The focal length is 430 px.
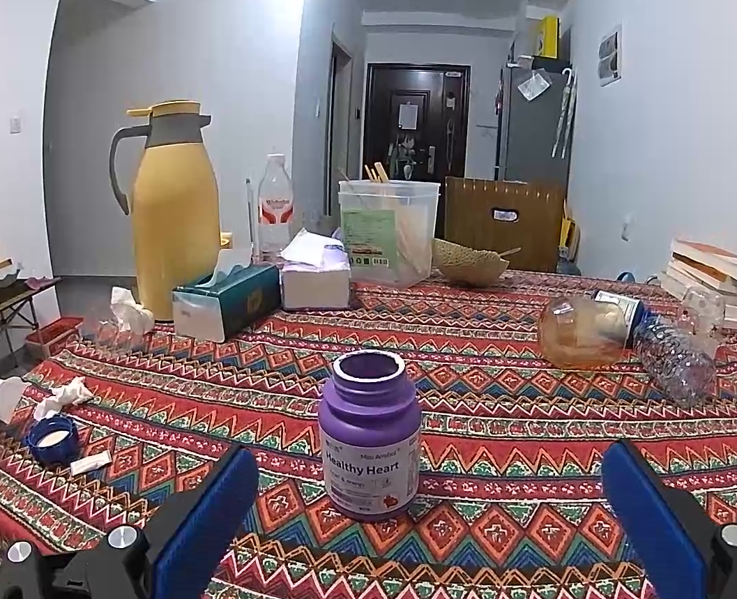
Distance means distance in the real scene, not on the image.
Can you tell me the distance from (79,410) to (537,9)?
4.14m

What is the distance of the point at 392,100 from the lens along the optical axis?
15.076ft

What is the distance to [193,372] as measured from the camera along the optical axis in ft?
1.42

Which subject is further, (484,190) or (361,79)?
(361,79)

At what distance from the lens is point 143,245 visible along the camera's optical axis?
1.786 feet

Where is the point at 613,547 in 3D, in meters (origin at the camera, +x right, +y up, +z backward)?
(0.149, -0.155, -0.203)

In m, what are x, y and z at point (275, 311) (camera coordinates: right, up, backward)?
(-0.133, -0.016, -0.606)

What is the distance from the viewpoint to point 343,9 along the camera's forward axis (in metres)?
3.37

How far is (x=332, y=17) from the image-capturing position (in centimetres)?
312.4

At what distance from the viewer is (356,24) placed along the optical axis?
3944mm

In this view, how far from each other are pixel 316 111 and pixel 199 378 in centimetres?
316.9

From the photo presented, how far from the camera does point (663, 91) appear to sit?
53.94 inches

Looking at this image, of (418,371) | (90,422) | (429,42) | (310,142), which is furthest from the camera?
(429,42)

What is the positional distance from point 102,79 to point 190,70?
98.7 centimetres

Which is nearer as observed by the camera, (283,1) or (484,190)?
(484,190)

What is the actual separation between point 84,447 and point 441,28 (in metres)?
5.13

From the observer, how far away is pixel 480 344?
0.51 meters

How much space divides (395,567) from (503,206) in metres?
1.25

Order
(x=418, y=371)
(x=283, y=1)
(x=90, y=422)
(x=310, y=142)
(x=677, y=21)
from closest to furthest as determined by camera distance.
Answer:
(x=90, y=422)
(x=418, y=371)
(x=677, y=21)
(x=283, y=1)
(x=310, y=142)

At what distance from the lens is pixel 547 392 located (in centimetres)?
39.3

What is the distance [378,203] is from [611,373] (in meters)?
0.45

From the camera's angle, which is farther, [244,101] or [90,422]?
[244,101]

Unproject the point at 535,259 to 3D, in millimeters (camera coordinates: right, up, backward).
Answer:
(527, 131, -1286)
